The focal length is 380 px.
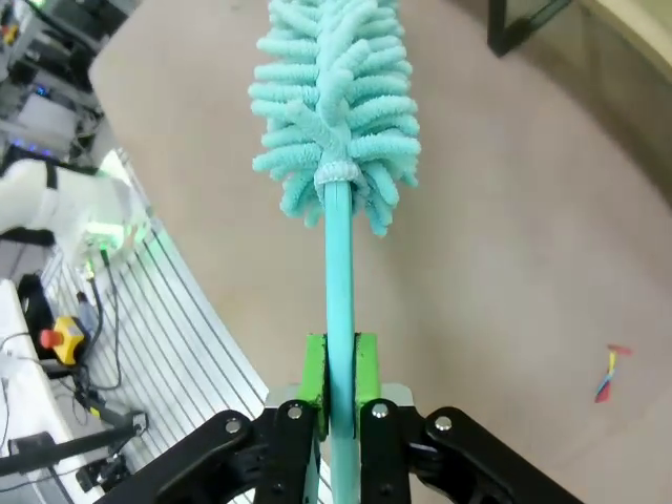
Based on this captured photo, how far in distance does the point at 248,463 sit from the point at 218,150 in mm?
414

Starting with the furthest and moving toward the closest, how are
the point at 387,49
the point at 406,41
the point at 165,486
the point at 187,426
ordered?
the point at 187,426, the point at 406,41, the point at 387,49, the point at 165,486

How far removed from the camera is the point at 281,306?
1.298 ft

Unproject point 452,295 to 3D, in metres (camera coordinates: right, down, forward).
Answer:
(0.109, 0.033, 0.342)

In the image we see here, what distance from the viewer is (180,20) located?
0.503 m

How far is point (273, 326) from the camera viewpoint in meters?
0.396

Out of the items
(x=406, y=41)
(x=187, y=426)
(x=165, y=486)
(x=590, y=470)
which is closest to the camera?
(x=165, y=486)

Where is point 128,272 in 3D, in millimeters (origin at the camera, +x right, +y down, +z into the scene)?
(-397, 25, 660)

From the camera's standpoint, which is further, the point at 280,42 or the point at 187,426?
the point at 187,426

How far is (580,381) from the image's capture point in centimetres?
29.3

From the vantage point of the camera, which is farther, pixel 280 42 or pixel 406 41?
pixel 406 41

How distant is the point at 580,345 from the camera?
29.7 cm

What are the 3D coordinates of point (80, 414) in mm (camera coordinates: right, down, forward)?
(-549, 334, 645)

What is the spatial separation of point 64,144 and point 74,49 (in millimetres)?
586

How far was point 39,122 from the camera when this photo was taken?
1615 mm

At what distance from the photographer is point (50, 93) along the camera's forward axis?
1.604 meters

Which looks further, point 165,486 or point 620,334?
point 620,334

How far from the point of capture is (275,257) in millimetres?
403

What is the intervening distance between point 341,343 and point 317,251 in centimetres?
26.2

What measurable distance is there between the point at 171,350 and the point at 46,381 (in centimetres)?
34.5

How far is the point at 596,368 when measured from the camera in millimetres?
288

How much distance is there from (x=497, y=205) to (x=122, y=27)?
0.727 meters

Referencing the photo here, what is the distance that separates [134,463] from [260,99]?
2.573 ft
